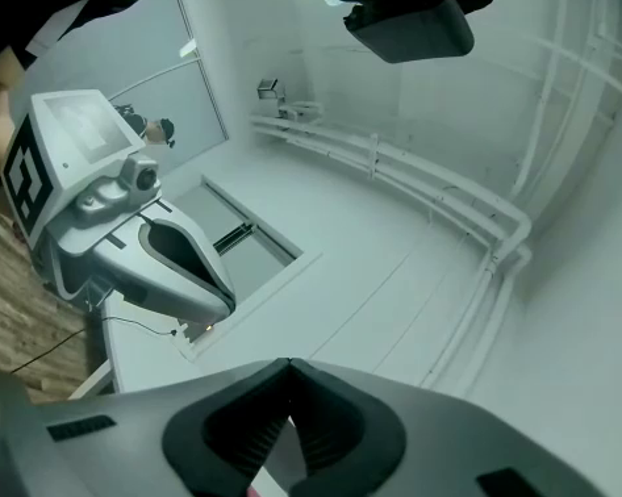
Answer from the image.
From the viewpoint of this photo, the spot at [222, 128] is 2.3 meters away.
The photo places the spot at [166, 360] at a depth of 0.7 meters.
Measured from the camera, the closer of the spot at [404, 96] and the spot at [204, 356] is the spot at [204, 356].
